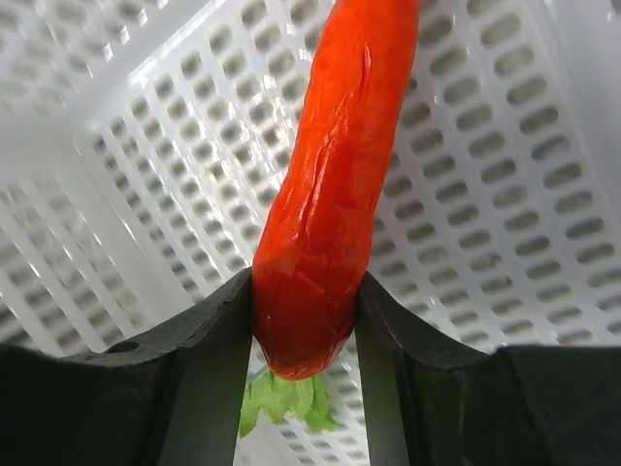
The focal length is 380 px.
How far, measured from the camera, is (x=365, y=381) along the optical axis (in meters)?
0.116

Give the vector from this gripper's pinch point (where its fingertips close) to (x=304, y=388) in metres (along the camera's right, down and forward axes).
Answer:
(0.000, 0.048, 0.012)

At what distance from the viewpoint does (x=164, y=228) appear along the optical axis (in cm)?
17.9

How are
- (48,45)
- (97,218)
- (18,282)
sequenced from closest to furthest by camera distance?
(48,45), (18,282), (97,218)

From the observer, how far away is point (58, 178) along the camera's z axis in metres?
0.170

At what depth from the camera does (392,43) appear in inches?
3.91

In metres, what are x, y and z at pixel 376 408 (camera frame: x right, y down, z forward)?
(0.015, 0.044, 0.093)

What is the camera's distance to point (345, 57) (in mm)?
101

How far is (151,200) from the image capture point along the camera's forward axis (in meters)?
0.175

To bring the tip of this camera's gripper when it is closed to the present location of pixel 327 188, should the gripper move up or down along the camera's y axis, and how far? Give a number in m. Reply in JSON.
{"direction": "up", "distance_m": 0.030}

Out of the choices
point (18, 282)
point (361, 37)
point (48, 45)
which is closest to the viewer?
point (361, 37)

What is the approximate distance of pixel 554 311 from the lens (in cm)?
13.3

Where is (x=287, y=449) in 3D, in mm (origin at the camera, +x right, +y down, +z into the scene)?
(-17, 121, 209)

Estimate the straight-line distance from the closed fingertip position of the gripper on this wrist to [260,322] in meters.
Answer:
0.029

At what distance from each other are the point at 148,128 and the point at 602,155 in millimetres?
164

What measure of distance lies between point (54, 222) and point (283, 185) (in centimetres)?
11.4

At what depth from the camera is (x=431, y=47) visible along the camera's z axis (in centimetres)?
11.6

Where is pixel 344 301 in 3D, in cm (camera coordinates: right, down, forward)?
(0.9, 2.2, 12.1)

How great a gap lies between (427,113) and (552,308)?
8.1cm

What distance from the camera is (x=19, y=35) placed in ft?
0.386

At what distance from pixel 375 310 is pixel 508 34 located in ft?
0.287

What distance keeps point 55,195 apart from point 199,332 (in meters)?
0.127

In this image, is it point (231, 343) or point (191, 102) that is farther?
point (191, 102)

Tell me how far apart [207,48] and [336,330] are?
4.34 inches

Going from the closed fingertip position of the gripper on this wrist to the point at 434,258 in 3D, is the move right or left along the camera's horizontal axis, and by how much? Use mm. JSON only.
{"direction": "right", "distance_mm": 48}

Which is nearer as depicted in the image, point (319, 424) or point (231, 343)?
point (231, 343)
